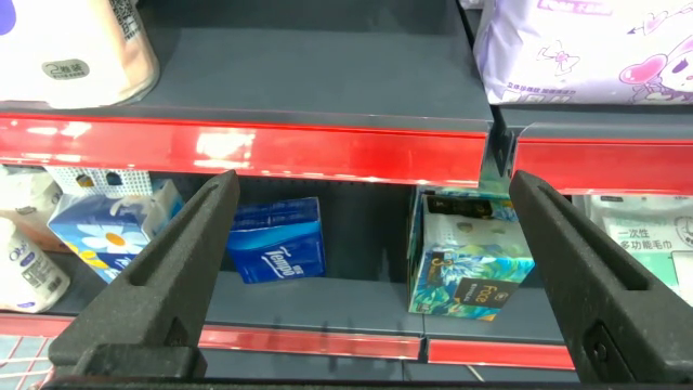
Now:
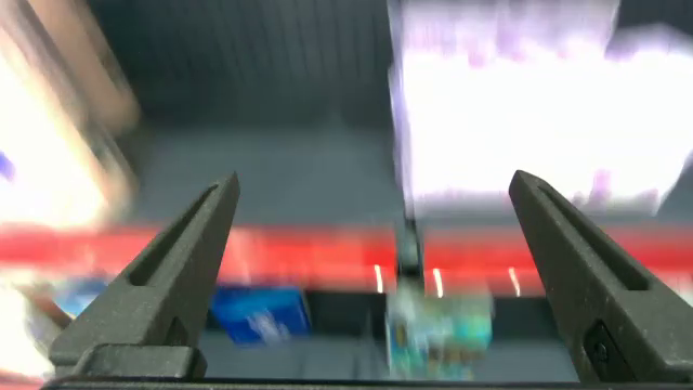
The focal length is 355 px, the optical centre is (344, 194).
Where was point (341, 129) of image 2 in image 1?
[390, 25]
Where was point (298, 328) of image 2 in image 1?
[314, 271]
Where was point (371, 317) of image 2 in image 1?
[387, 260]
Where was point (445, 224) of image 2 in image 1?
[530, 117]
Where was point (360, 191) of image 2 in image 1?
[424, 83]
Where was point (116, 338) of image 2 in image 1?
on the gripper
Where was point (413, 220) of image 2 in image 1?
[491, 112]
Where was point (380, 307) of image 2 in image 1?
[396, 249]
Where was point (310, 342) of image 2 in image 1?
[323, 283]
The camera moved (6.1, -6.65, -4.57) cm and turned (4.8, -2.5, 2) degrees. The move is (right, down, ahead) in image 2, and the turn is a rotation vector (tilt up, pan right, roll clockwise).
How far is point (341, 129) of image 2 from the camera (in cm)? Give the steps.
Same point in image 1: (390, 25)
Lens distortion: small
Without the rotation = (390, 25) rotated by (-4.8, 2.5, -2) degrees = (399, 58)
Shift in y = 58 - 129 = -71 px
Pixels from centre = 58 - 194 = -136 px
Depth = (focal length × move down - pixels from centre × move ahead) / shift = (355 × (-6.65) - (-136) × (-4.57)) / (-71) = (-2360.75 - 621.52) / (-71) = -2982.27 / (-71) = 42.0 cm
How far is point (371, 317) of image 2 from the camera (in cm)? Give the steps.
Same point in image 1: (387, 260)
Lens distortion: small
Without the rotation = (387, 260) rotated by (-4.8, 2.5, -2) degrees = (407, 290)
Shift in x = 407 - 371 = 36 px
Pixels from centre = 407 - 344 = 63 px
Depth = (focal length × move right - pixels from centre × move ahead) / shift = (355 × 6.1 - 63 × (-4.57)) / 36 = (2165.5 - (-287.91)) / 36 = 2453.41 / 36 = 68.2 cm
